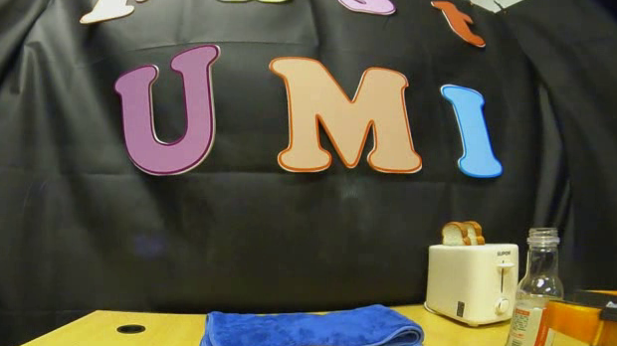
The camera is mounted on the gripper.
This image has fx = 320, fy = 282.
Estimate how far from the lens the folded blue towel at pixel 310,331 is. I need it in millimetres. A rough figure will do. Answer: 398
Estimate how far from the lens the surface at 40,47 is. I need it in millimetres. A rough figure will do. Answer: 585
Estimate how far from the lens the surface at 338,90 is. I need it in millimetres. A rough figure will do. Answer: 728
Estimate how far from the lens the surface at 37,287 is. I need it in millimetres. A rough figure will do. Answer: 441
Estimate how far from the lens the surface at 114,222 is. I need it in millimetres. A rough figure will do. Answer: 574
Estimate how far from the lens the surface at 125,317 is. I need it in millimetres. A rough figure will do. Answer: 491
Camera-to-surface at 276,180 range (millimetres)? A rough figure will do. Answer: 657
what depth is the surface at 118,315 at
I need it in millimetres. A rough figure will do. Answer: 502
